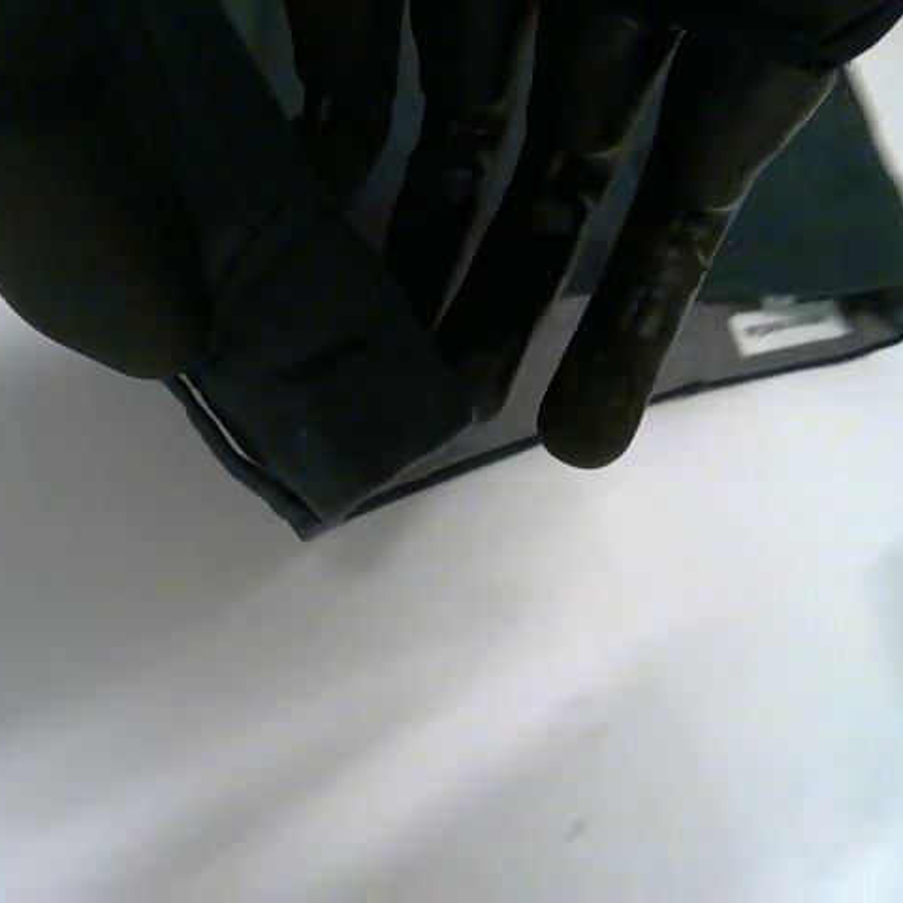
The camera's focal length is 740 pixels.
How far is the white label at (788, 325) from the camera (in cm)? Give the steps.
Actual span ~ 2.0 cm
Endpoints: (782, 298), (793, 347)
Apparent span = sqrt((793 - 782)**2 + (347 - 298)**2) = 50 px
Depth = focal length * actual span / apparent span = 740 * 2.0 / 50 = 29.6 cm
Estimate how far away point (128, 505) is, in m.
0.174
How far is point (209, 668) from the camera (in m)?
0.173
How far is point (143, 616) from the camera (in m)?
0.170
